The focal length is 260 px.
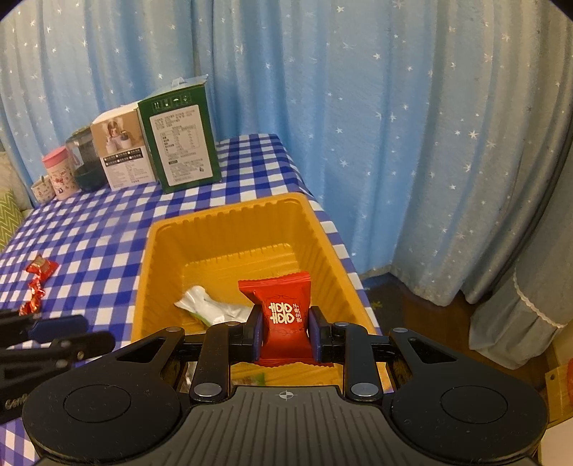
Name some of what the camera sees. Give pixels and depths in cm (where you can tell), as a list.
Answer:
- red snack packet [284, 318]: 13.3 cm
- yellow tray [323, 247]: 28.0 cm
- grey lace-trimmed curtain [530, 305]

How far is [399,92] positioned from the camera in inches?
24.99

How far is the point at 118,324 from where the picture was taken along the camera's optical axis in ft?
0.951

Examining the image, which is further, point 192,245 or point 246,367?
point 192,245

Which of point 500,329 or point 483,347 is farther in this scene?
point 483,347

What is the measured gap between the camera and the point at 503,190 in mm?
663

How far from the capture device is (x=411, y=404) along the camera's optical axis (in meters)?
0.049

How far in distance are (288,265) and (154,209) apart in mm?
293

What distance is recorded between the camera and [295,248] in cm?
36.0

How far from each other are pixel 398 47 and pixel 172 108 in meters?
0.613

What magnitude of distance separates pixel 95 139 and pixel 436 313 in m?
1.409

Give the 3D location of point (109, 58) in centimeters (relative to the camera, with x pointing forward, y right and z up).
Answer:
(54.7, -56.0, 60.1)

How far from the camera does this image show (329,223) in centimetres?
40.7

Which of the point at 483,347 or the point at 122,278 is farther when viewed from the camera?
the point at 483,347

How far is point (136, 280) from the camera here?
343mm

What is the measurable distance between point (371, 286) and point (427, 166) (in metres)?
0.637

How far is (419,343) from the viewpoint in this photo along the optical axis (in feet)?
0.254

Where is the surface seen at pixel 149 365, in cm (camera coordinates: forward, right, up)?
(6.2, -3.8, -3.3)
